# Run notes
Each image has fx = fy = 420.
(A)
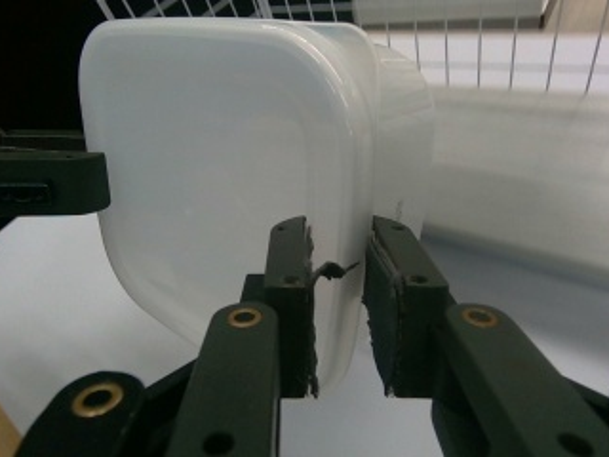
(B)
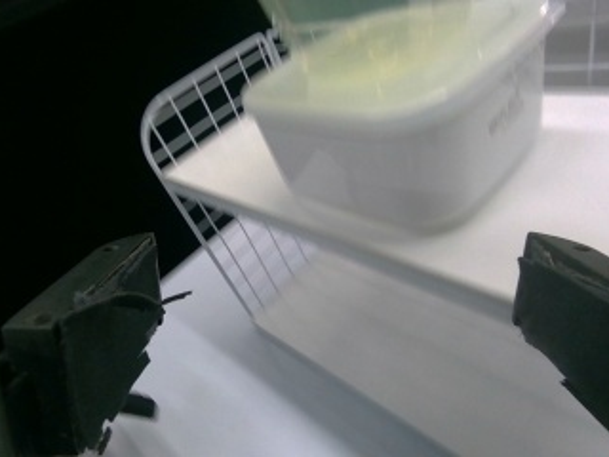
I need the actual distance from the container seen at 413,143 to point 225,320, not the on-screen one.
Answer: 37.5 cm or so.
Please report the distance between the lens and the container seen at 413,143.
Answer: The depth is 15.4 cm.
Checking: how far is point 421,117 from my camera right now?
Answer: I'd estimate 14.8 cm.
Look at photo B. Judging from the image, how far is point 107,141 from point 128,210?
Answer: I'd say 19.9 cm.
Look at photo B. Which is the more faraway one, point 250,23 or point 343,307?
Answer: Point 250,23 is farther.
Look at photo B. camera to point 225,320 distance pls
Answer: The depth is 47.6 cm.
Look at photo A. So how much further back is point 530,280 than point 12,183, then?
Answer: 9.2 cm, approximately.
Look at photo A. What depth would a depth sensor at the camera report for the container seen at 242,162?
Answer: 12.6 cm or so.
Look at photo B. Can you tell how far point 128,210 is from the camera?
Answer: Around 118.1 cm.
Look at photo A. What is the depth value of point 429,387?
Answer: It's 7.8 cm away.
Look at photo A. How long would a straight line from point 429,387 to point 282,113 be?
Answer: Roughly 7.1 cm in a straight line.
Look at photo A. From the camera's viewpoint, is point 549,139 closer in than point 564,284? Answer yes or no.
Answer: No.
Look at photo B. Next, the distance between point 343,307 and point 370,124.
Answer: I'd say 28.4 cm.
